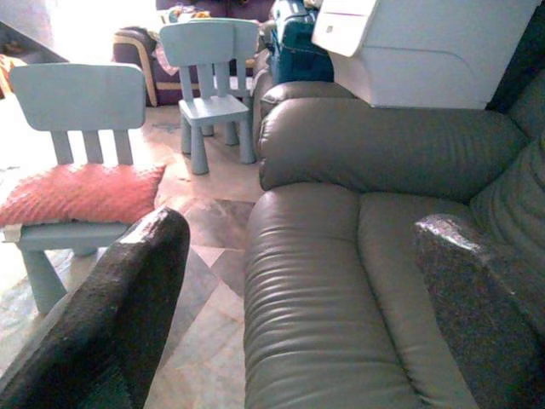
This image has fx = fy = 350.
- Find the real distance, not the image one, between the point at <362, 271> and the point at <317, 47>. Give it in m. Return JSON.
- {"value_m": 0.78}
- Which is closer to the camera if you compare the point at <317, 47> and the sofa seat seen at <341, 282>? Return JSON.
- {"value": "sofa seat seen at <341, 282>"}
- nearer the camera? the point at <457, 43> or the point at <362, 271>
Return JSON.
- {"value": "point at <362, 271>"}
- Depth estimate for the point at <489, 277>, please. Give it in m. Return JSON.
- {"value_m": 0.07}
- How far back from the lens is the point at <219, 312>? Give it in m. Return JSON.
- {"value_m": 1.09}
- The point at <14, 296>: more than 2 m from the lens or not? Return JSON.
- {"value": false}
